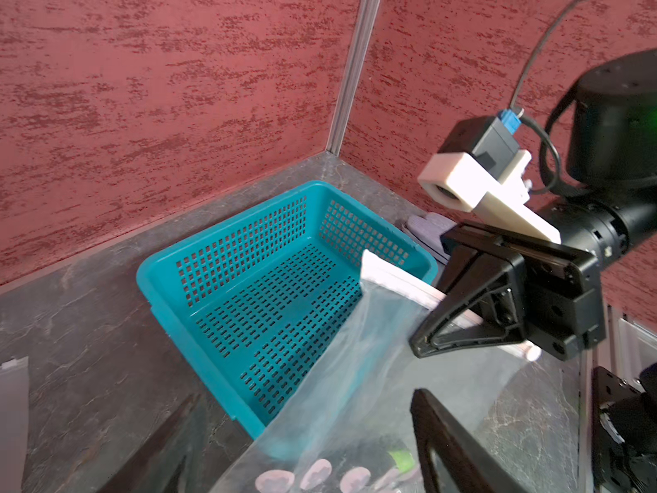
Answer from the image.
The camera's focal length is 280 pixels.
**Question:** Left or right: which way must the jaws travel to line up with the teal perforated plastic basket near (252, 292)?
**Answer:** left

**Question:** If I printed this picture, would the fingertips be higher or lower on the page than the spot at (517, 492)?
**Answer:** higher

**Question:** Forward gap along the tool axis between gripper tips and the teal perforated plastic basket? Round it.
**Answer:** 31 cm

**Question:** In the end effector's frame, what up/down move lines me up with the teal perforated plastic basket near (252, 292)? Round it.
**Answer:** down by 18 cm

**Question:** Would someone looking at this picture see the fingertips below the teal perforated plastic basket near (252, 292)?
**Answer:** yes

